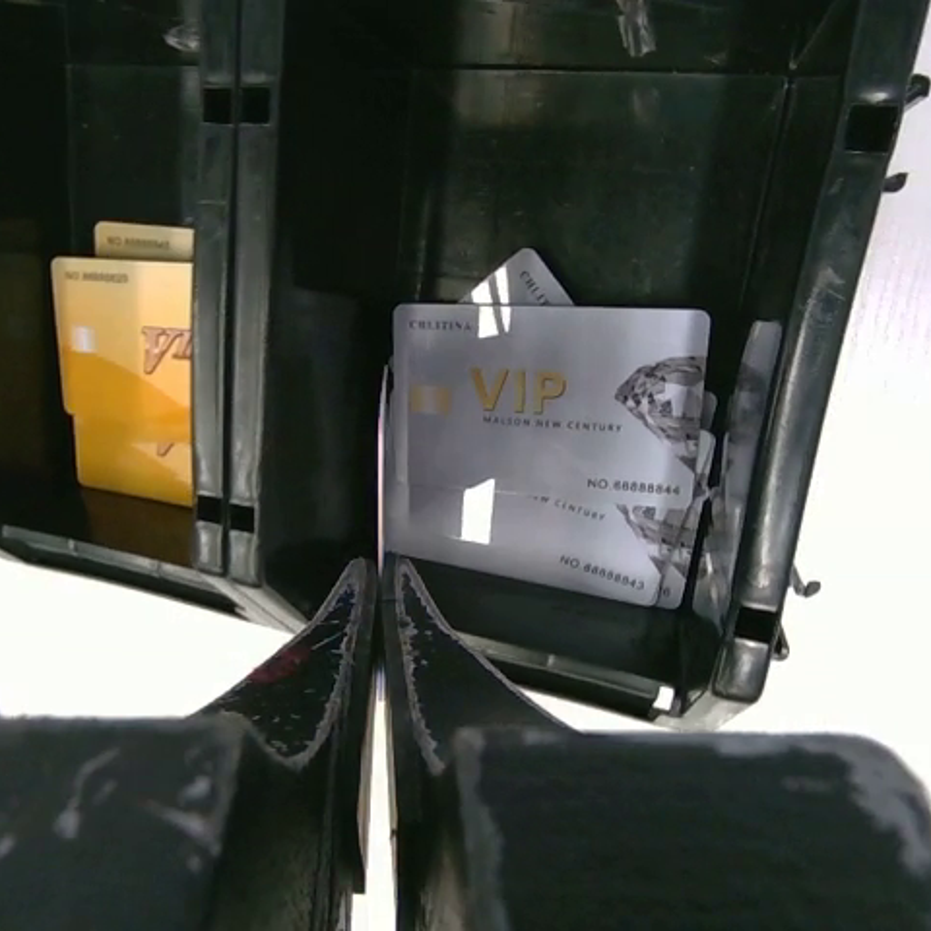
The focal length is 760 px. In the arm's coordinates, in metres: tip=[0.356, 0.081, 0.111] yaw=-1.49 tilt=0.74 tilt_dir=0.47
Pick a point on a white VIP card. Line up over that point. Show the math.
White VIP card: at (524, 398)
Spot straight below the gripper: (476, 490)
Offset right in the image ~ 0.014 m
Offset up in the image ~ 0.028 m
Image right, in the arm's axes = (cos(yaw), sin(yaw)) = (cos(-1.49), sin(-1.49)) = (0.081, -0.997)
Image up, in the arm's axes = (-sin(yaw), cos(yaw)) = (0.997, 0.081)
Move = offset right * image right + offset up * image up = 0.014 * (0.081, -0.997) + 0.028 * (0.997, 0.081) = (0.029, -0.012) m
New position = tip + move = (0.356, 0.081) + (0.029, -0.012) = (0.385, 0.069) m
Length of the move = sqrt(0.029**2 + (-0.012)**2) = 0.031 m
Lined up before moving (within 0.02 m)? 0.031 >= 0.02, so no
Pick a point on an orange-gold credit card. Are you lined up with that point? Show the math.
Orange-gold credit card: at (123, 311)
Spot straight below the gripper: (476, 490)
Offset right in the image ~ -0.120 m
Offset up in the image ~ 0.051 m
Image right, in the arm's axes = (cos(yaw), sin(yaw)) = (cos(-1.49), sin(-1.49)) = (0.081, -0.997)
Image up, in the arm's axes = (-sin(yaw), cos(yaw)) = (0.997, 0.081)
Move = offset right * image right + offset up * image up = -0.120 * (0.081, -0.997) + 0.051 * (0.997, 0.081) = (0.041, 0.124) m
New position = tip + move = (0.356, 0.081) + (0.041, 0.124) = (0.397, 0.205) m
Length of the move = sqrt(0.041**2 + 0.124**2) = 0.131 m
Lined up (within 0.02 m)? 0.131 >= 0.02, so no
